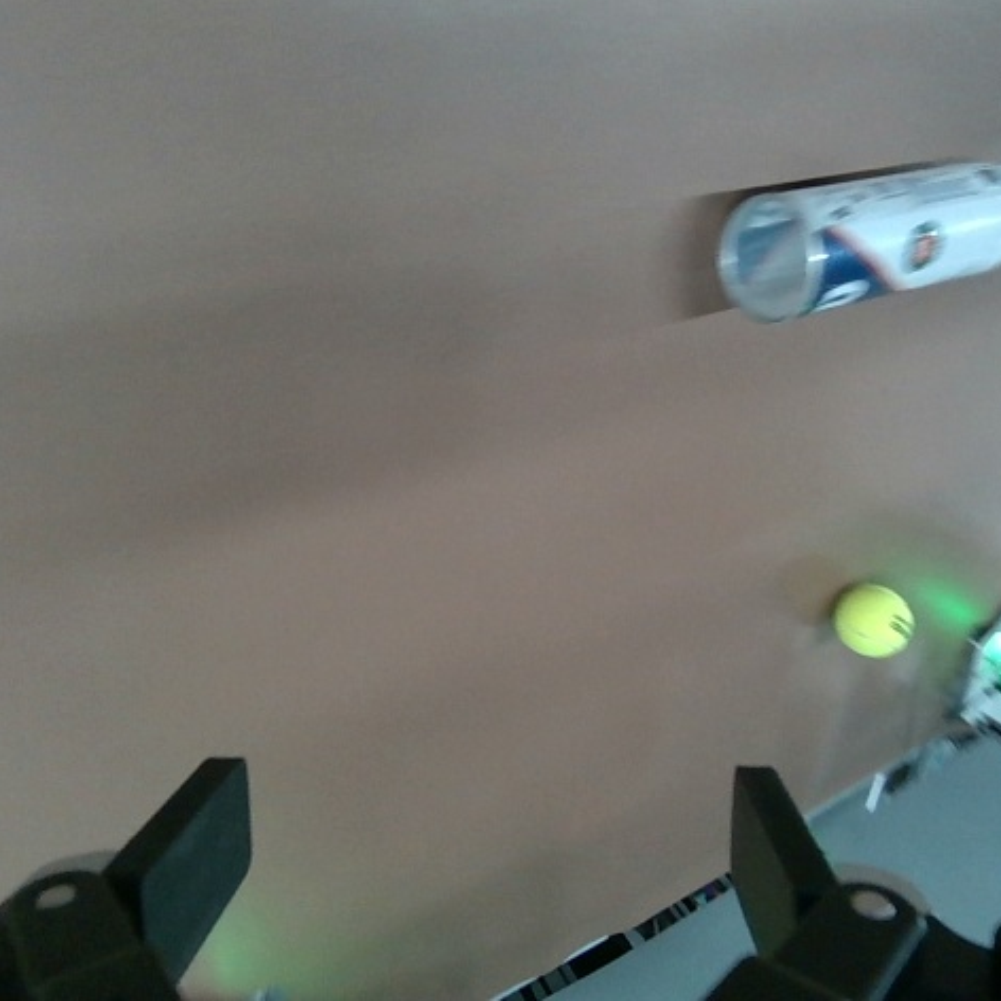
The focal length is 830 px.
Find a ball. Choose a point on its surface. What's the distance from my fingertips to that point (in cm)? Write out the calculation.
Where the fingertips would meet: at (491, 811), depth ≈ 16.4 cm
Ball: at (872, 620), depth ≈ 75.1 cm
Forward = object depth - fingertip depth = 75.1 - 16.4 = 58.7 cm
Right of the fingertips ≈ 31.2 cm
Down from the fingertips ≈ 4.7 cm
Distance = √(forward² + right² + down²) = √(58.7² + 31.2² + 4.7²) = 66.6 cm
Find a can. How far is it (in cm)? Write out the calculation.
Location: (826, 247)
Opposite edges: (864, 180), (891, 291)
Size in pixels = √((891 - 864)² + (291 - 180)²) = 114 px
True size ≈ 6.9 cm
Depth = focal length · true size / size in pixels = 830 · 6.9 / 114 = 50.2 cm
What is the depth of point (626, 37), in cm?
41.1
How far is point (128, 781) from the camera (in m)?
0.47
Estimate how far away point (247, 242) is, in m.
0.36
